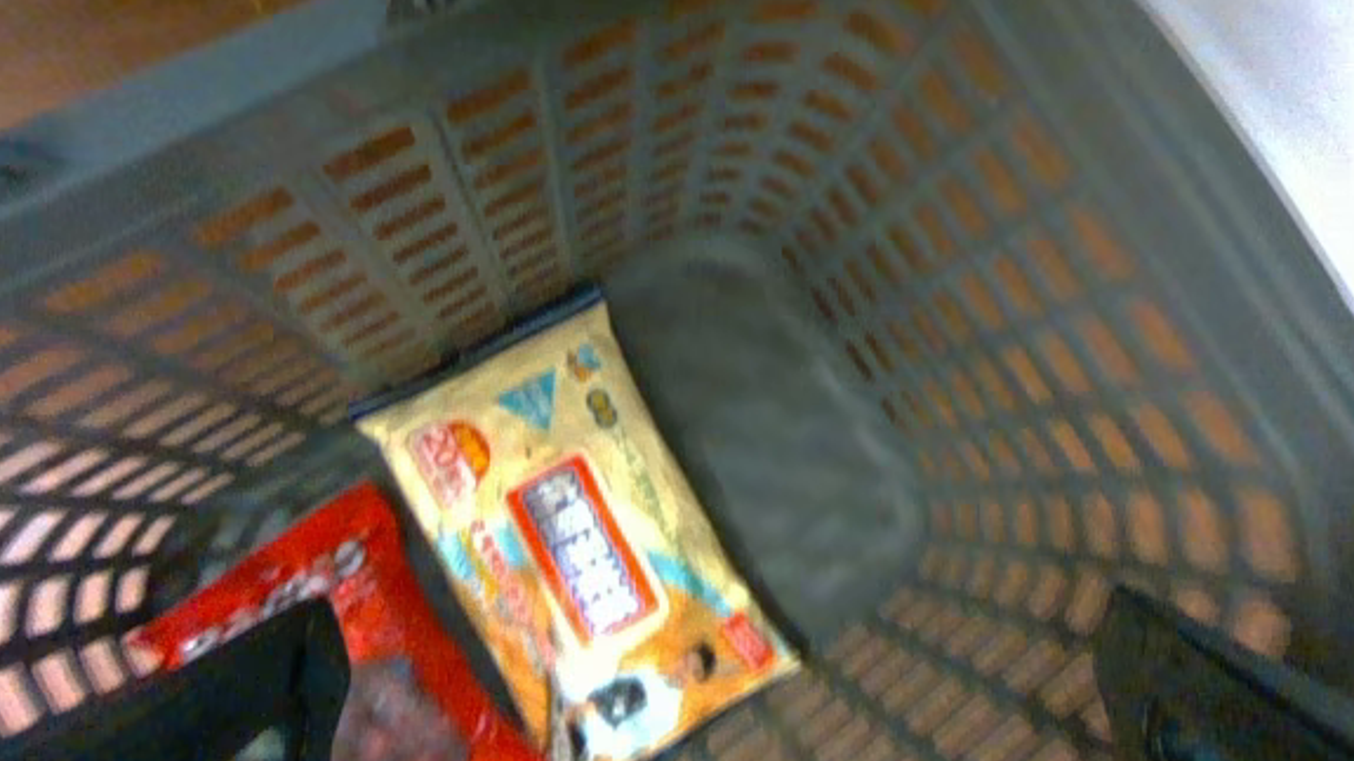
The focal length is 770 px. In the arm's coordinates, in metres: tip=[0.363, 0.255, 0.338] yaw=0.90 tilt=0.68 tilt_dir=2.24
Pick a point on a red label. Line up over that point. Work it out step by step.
Red label: at (566, 519)
Going straight down, the gripper lands at: (613, 547)
Error right in the image ≈ -0.023 m
Error up in the image ≈ 0.013 m
Image right, in the arm's axes = (cos(yaw), sin(yaw)) = (cos(0.90), sin(0.90)) = (0.622, 0.783)
Image up, in the arm's axes = (-sin(yaw), cos(yaw)) = (-0.783, 0.622)
Move = error right * image right + error up * image up = -0.023 * (0.622, 0.783) + 0.013 * (-0.783, 0.622) = (-0.024, -0.010) m
Target = tip + move = (0.363, 0.255) + (-0.024, -0.010) = (0.339, 0.245) m
Length of the move = sqrt((-0.024)^2 + (-0.010)^2) = 0.026 m
Already lined up (within 0.02 m)? 0.026 >= 0.02, so no
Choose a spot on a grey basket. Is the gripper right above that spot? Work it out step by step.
Grey basket: at (1020, 385)
Going straight down, the gripper lands at: (613, 547)
Error right in the image ≈ 0.159 m
Error up in the image ≈ 0.070 m
Image right, in the arm's axes = (cos(yaw), sin(yaw)) = (cos(0.90), sin(0.90)) = (0.622, 0.783)
Image up, in the arm's axes = (-sin(yaw), cos(yaw)) = (-0.783, 0.622)
Move = error right * image right + error up * image up = 0.159 * (0.622, 0.783) + 0.070 * (-0.783, 0.622) = (0.044, 0.168) m
Target = tip + move = (0.363, 0.255) + (0.044, 0.168) = (0.407, 0.423) m
Length of the move = sqrt(0.044^2 + 0.168^2) = 0.174 m
Lined up (within 0.02 m)? 0.174 >= 0.02, so no
